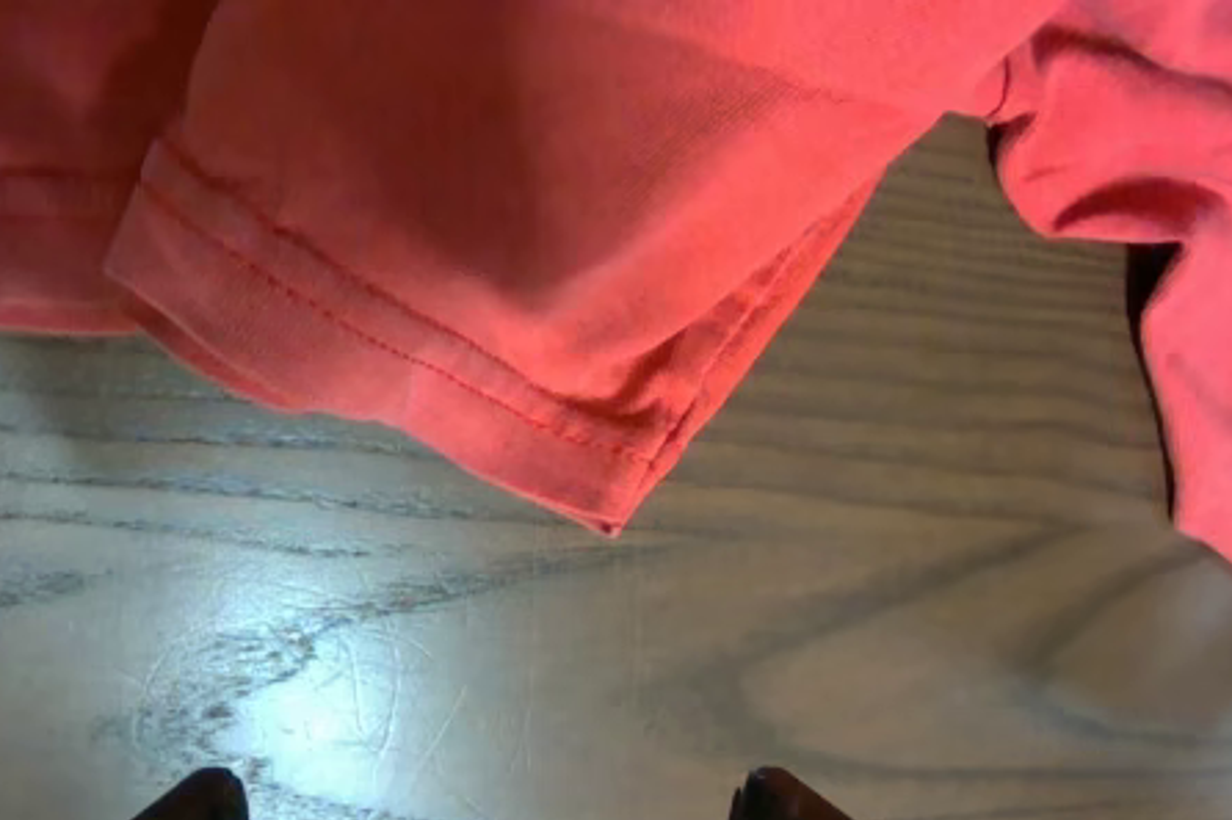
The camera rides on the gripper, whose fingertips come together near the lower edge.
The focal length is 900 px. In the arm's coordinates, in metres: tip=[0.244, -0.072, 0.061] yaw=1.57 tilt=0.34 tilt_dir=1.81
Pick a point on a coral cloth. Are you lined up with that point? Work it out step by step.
Coral cloth: pixel (462, 216)
Where the gripper would land: (355, 540)
Gap right in the image ~ 0.012 m
Gap up in the image ~ 0.057 m
Image right, in the arm's axes = (cos(yaw), sin(yaw)) = (cos(1.57), sin(1.57)) = (0.001, 1.000)
Image up, in the arm's axes = (-sin(yaw), cos(yaw)) = (-1.000, 0.001)
Move = gap right * image right + gap up * image up = 0.012 * (0.001, 1.000) + 0.057 * (-1.000, 0.001) = (-0.057, 0.012) m
New position = tip + move = (0.244, -0.072) + (-0.057, 0.012) = (0.187, -0.060) m
Distance to move = sqrt((-0.057)**2 + 0.012**2) = 0.058 m
Lined up (within 0.02 m)? 0.058 >= 0.02, so no
